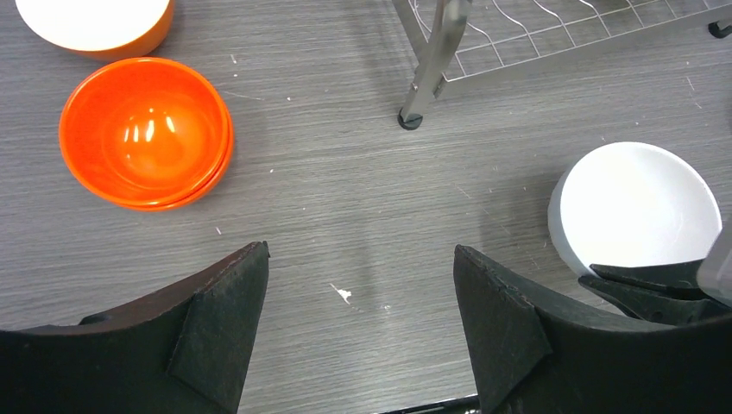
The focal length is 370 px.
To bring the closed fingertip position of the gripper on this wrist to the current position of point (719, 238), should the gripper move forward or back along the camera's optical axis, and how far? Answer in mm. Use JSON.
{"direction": "forward", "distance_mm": 31}

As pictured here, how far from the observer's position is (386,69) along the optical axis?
368mm

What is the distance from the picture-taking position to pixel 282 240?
1.063ft

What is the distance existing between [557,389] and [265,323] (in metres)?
0.274

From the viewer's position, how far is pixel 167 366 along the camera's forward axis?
2.92 inches

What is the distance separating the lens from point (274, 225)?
1.069ft

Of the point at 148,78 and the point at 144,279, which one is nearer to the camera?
the point at 148,78

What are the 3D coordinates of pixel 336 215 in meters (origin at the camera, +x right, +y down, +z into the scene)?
(-0.026, 0.005, 0.333)

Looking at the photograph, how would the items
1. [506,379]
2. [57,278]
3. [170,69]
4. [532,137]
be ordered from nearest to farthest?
[506,379]
[170,69]
[57,278]
[532,137]

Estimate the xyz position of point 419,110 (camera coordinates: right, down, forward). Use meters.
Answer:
(0.049, -0.088, 0.334)

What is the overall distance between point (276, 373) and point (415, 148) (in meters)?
0.231

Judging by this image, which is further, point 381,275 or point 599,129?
point 599,129

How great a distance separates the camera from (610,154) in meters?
0.283

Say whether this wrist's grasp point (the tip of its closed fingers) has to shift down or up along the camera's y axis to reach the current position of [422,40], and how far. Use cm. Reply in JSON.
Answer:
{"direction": "up", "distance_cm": 14.8}

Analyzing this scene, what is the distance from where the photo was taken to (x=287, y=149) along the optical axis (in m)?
0.341

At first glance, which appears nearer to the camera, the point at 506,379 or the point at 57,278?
the point at 506,379

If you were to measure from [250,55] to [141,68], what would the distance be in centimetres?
11.1

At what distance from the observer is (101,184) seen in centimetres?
25.6

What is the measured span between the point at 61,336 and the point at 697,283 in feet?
0.809

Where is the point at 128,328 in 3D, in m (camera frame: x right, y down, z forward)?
(-0.042, 0.021, 0.065)

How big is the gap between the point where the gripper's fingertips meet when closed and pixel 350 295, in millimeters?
179

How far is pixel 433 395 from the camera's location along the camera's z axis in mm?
309

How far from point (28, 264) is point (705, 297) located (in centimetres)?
46.0

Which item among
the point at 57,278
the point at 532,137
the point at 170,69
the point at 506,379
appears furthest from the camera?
the point at 532,137

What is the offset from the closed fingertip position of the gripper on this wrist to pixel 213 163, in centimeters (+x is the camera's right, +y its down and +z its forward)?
(-10.8, -5.1, 12.0)

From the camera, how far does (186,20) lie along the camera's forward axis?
358 millimetres

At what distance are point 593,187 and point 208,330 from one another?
0.968 feet
